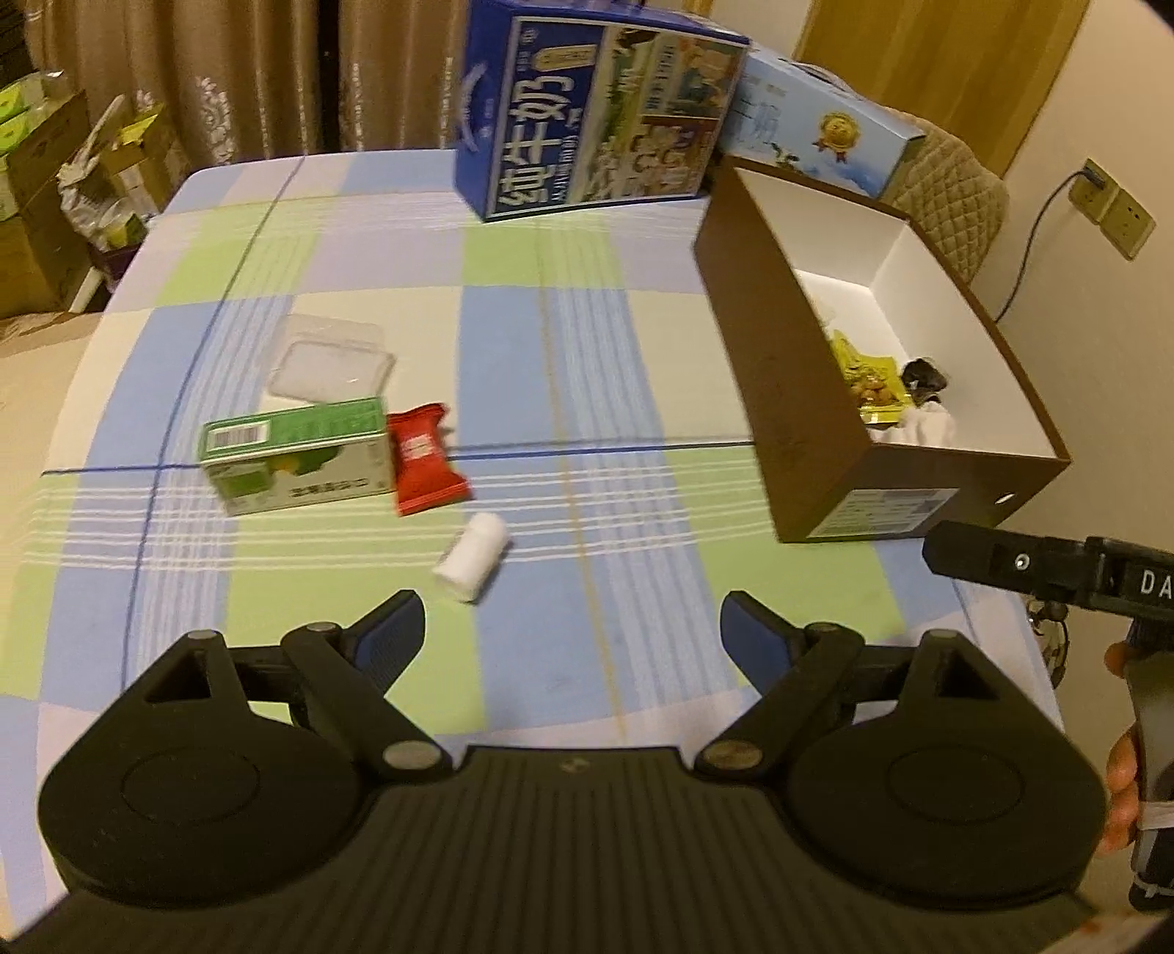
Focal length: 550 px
<question>Measure the width of the small white cylindrical roll at [471, 557] from the image. [inches] Number only.</question>
<answer>1.1</answer>
<question>please estimate depth for the large blue milk carton box at [587, 118]
[inches] Number only.</question>
<answer>17.7</answer>
<question>Checking: how far is the pale blue box at [821, 124] from the desk at [513, 309], in inches? Number only.</question>
<answer>16.0</answer>
<question>What's the camera's distance to the red foil snack packet at [424, 458], in inches? Number only.</question>
<answer>12.8</answer>
<question>Which is further into the scene, the desk at [513, 309] or the small white cylindrical roll at [471, 557]?</question>
<answer>desk</answer>
<question>please estimate depth for the pale blue box at [821, 124]
[inches] Number only.</question>
<answer>18.6</answer>
